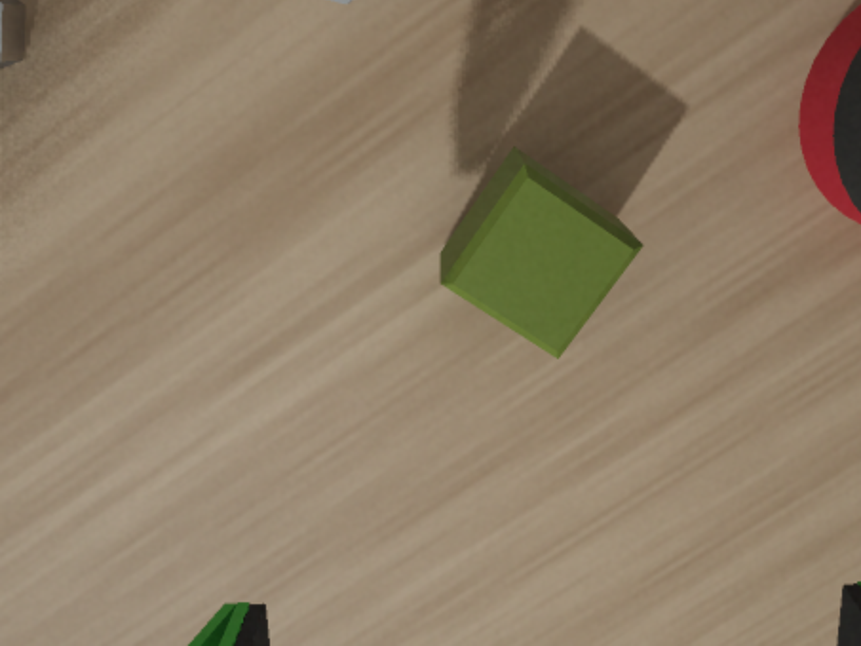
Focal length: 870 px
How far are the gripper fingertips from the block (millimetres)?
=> 57 mm
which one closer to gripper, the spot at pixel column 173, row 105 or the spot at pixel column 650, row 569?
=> the spot at pixel column 650, row 569
